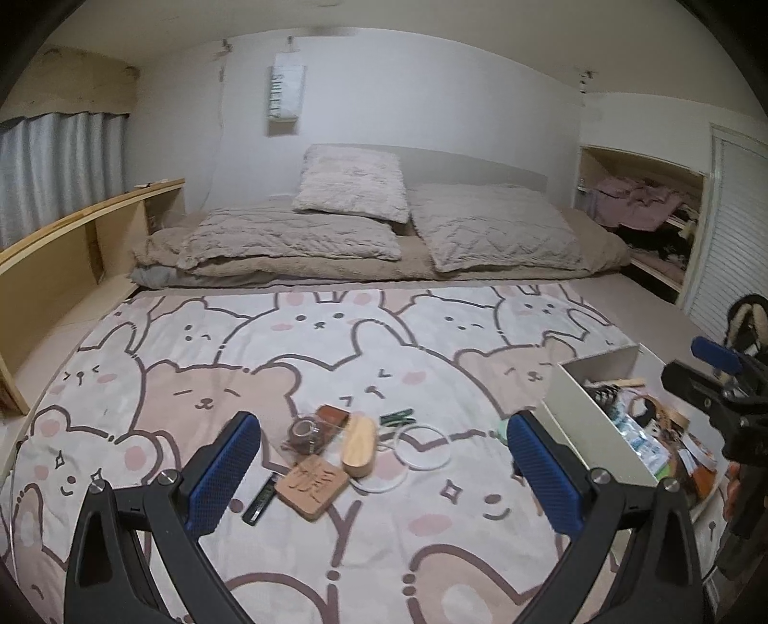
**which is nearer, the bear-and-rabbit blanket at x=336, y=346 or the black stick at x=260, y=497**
The black stick

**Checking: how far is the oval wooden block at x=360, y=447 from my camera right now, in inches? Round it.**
14 in

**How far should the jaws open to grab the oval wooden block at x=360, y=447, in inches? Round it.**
2 in

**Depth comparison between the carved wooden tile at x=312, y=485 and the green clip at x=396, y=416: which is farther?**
The green clip

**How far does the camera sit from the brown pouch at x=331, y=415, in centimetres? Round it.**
41 cm

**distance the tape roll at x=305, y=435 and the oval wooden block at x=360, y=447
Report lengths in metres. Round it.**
0.07 m

